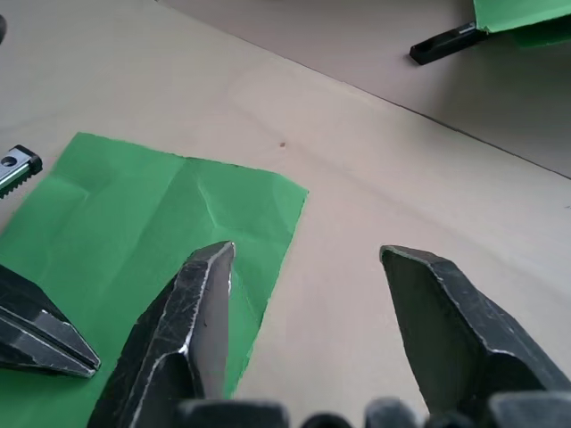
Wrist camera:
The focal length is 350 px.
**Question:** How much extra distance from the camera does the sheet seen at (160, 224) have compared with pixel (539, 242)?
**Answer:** 3.4cm.

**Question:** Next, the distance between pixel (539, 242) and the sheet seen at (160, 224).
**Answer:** 17.9cm.

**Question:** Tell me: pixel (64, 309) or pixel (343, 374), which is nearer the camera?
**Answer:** Pixel (343, 374).

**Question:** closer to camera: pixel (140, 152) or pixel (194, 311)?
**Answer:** Pixel (194, 311).

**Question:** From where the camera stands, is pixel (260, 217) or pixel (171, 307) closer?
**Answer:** Pixel (171, 307).

